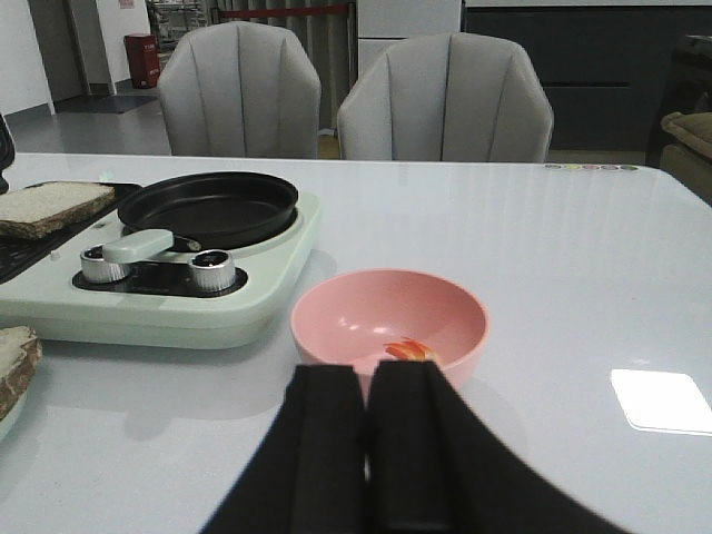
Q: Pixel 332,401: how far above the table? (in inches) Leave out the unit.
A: 7.4
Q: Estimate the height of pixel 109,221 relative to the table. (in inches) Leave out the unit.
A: 2.3
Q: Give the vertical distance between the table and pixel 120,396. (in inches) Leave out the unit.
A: 0.0
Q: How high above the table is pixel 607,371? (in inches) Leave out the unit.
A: 0.0
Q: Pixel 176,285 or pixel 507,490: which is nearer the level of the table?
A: pixel 176,285
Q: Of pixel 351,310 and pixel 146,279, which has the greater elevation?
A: pixel 146,279
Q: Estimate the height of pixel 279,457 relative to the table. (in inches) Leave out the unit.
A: 7.6
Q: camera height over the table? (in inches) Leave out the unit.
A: 10.0
